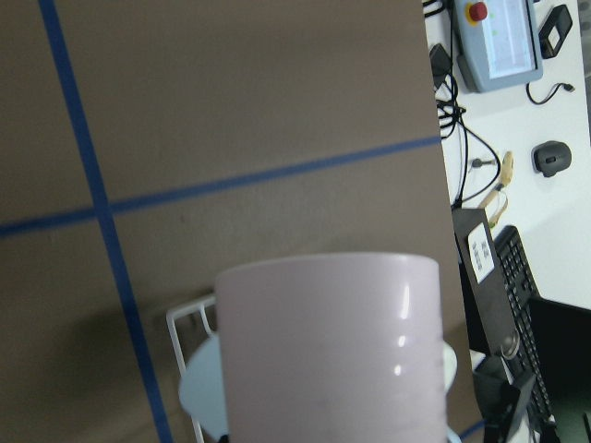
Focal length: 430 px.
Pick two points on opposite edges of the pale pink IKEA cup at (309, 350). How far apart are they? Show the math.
Real size ≈ 6.6 cm
Endpoints: (221, 354), (442, 346)
Apparent size = √((442 - 221)² + (354 - 346)²) = 221 px
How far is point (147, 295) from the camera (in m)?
0.333
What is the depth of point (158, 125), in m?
0.334
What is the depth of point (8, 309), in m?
0.282
